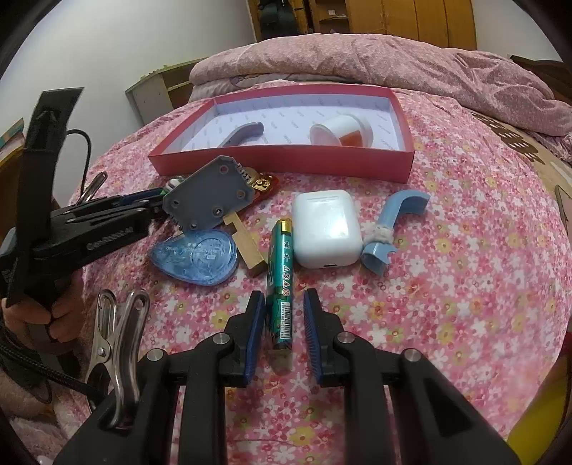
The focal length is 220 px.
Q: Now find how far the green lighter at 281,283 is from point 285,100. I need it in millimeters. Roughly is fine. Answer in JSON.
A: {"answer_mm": 284}
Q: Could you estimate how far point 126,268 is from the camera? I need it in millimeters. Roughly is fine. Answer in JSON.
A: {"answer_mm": 164}
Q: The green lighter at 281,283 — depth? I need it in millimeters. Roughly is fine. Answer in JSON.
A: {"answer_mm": 115}
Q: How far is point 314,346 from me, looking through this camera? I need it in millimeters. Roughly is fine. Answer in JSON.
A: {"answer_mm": 79}
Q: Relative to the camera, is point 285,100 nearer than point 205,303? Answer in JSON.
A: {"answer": false}
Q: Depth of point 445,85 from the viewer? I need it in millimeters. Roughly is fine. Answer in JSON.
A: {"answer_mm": 380}
